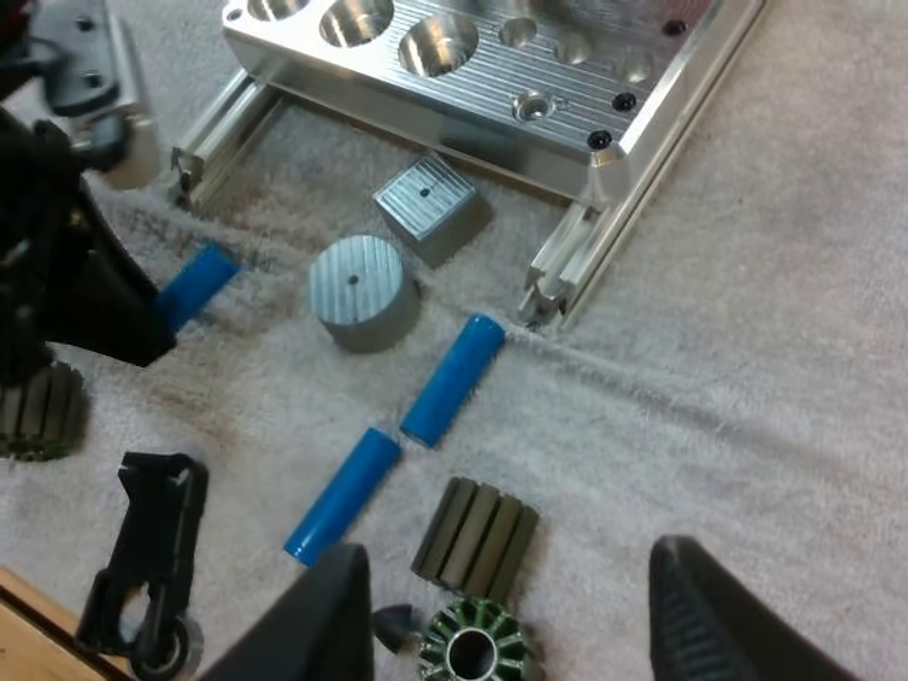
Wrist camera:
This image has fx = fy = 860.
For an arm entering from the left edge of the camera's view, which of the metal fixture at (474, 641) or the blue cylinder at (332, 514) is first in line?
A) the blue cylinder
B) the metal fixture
A
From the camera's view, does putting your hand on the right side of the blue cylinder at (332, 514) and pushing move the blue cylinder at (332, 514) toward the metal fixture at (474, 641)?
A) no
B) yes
A
